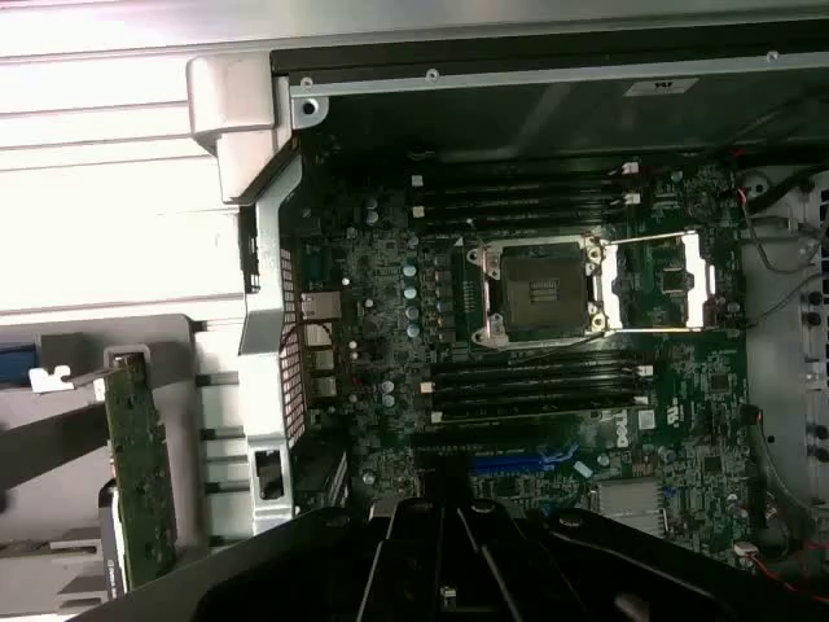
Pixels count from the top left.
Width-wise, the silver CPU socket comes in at 67 mm.
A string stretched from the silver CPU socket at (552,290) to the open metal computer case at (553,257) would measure 23 mm.
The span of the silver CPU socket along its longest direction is 140 mm.
